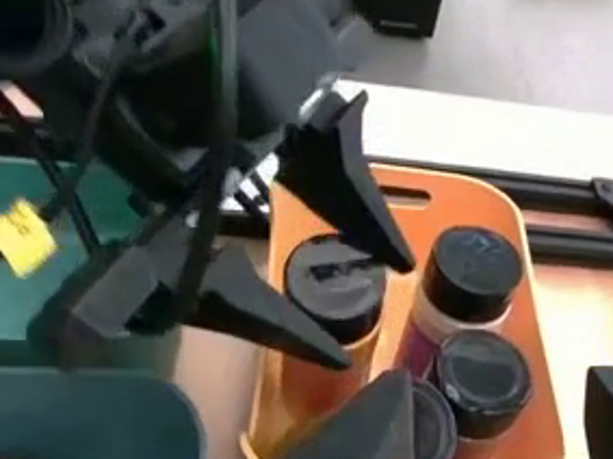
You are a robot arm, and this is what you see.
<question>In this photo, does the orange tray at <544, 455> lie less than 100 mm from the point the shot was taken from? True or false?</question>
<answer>False.</answer>
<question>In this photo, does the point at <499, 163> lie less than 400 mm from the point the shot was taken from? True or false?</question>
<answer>False.</answer>
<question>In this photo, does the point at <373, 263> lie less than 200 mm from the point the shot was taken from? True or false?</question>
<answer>False.</answer>
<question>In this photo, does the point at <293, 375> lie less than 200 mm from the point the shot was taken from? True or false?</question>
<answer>False.</answer>
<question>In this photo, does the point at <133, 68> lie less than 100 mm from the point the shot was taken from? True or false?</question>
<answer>False.</answer>
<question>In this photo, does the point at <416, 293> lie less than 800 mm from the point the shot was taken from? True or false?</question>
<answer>True.</answer>
